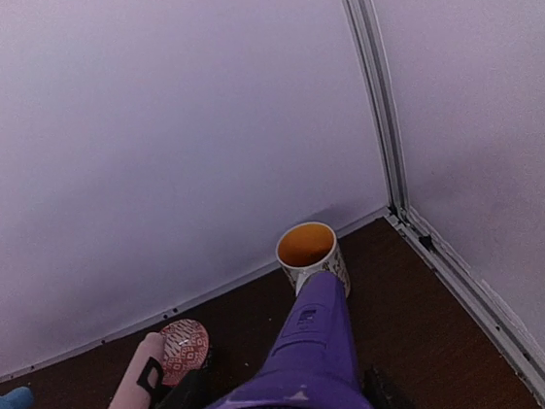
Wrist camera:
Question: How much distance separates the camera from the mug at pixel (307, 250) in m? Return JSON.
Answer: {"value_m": 0.493}

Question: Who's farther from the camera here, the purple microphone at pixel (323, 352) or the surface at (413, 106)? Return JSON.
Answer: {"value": "surface at (413, 106)"}

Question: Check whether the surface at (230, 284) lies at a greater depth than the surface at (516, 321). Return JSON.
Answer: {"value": true}

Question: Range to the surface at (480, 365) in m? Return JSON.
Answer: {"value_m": 0.332}

